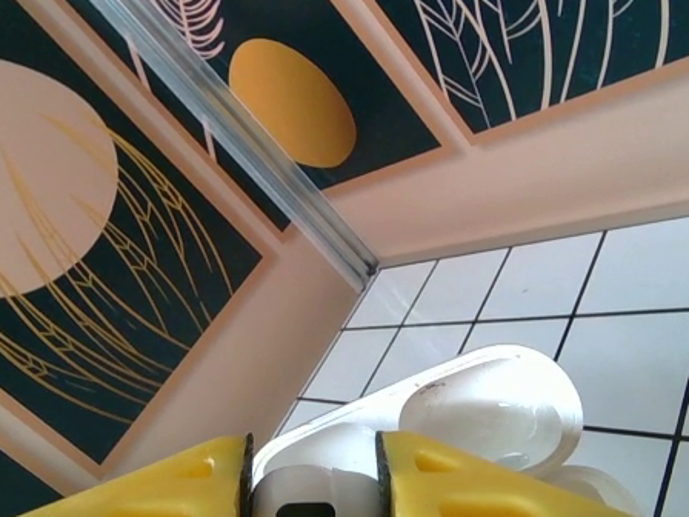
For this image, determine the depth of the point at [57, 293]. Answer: 0.618 meters
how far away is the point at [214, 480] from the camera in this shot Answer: 0.074 meters
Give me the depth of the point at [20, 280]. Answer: 0.597 meters
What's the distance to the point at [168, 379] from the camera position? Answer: 0.679 meters
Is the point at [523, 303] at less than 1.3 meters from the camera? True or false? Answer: true
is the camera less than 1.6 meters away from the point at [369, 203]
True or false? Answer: true
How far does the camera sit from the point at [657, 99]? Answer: 0.483 meters
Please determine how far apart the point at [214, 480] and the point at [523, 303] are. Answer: 0.509 meters
